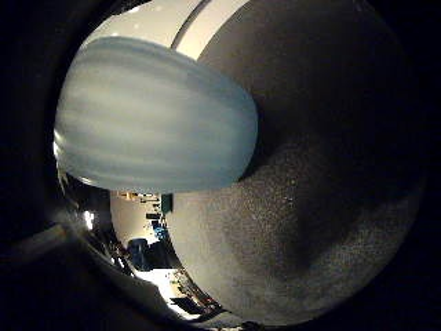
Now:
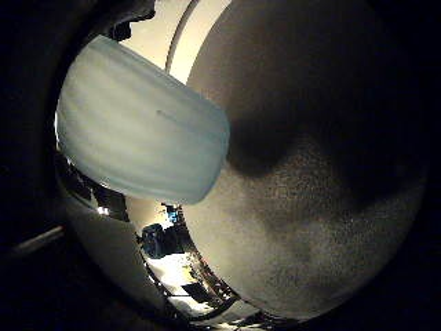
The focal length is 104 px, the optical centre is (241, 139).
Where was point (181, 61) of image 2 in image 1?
hidden
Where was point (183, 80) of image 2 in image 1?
hidden
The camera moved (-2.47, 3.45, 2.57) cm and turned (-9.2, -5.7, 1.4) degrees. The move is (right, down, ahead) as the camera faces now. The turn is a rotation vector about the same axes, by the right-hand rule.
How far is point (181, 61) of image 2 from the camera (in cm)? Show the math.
In image 1: hidden, so can't triangulate
Depth ~ 42.6 cm
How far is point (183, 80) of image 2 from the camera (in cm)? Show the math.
In image 1: hidden, so can't triangulate
Depth ~ 54.6 cm
